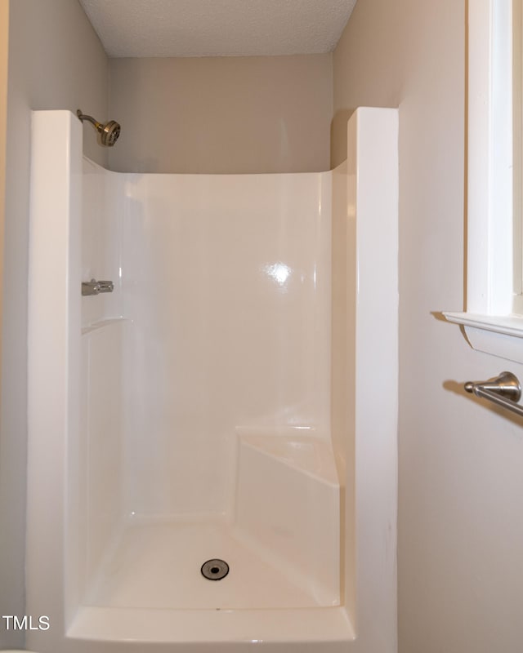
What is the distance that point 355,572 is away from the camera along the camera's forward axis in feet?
4.08

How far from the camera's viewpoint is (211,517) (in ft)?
6.35

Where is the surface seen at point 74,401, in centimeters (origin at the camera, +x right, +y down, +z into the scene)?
(-54, 22, 128)

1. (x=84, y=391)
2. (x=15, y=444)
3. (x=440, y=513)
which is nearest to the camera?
(x=440, y=513)

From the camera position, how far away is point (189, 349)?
1.96m

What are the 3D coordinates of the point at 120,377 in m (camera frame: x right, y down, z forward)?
(-0.61, 0.22, 1.91)

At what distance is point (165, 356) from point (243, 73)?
1426 mm

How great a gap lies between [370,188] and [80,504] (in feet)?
4.23

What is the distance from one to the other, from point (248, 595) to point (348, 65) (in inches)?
81.3

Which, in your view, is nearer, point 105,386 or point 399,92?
point 399,92

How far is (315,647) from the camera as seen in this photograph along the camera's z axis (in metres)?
1.24

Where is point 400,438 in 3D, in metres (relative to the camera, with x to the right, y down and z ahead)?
(0.39, 0.31, 1.23)

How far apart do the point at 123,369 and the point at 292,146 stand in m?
1.33

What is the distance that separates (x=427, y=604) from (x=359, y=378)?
0.57 m

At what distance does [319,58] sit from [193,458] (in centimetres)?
199

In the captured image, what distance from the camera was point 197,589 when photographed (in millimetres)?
1510

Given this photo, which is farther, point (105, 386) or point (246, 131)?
point (246, 131)

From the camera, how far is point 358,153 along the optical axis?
1.24m

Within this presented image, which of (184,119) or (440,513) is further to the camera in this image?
(184,119)

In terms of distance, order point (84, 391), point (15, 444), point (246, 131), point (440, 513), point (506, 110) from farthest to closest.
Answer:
point (246, 131) → point (84, 391) → point (15, 444) → point (440, 513) → point (506, 110)

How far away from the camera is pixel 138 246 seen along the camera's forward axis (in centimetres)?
194

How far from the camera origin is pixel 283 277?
6.37ft

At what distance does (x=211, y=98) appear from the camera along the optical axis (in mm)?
2162
